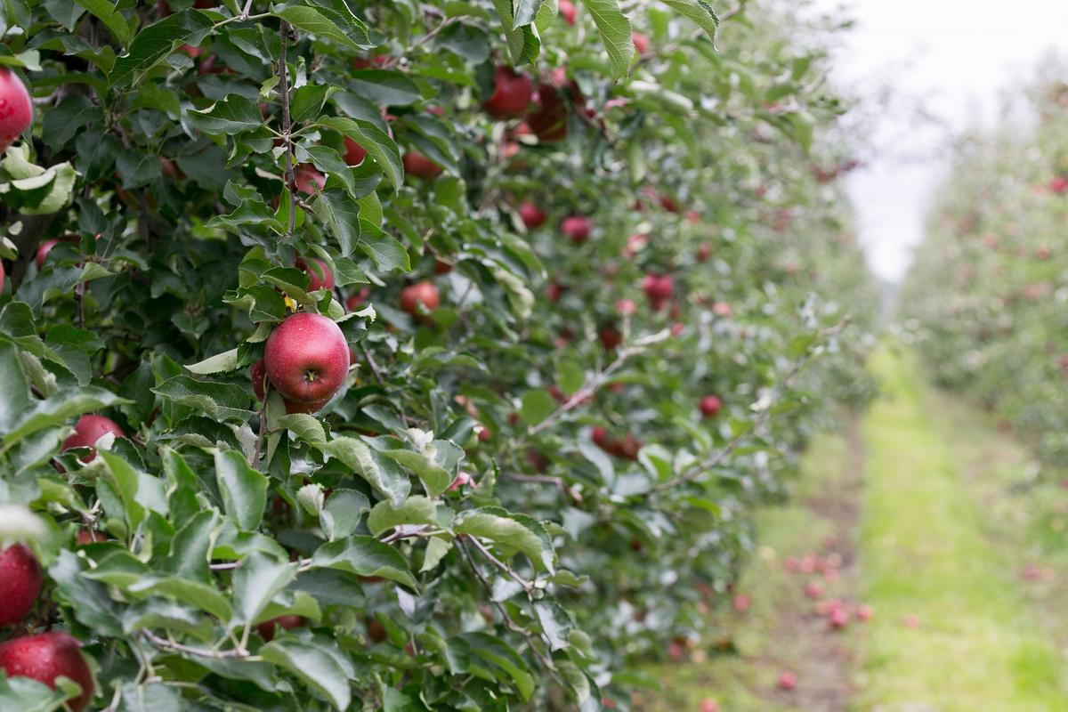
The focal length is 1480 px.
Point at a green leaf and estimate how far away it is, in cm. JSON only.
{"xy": [364, 560], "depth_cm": 125.1}
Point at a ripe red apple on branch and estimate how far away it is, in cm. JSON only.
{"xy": [306, 359], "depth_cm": 129.5}
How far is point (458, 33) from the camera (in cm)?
179.3
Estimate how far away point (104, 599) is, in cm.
112.4
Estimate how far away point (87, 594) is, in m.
1.119
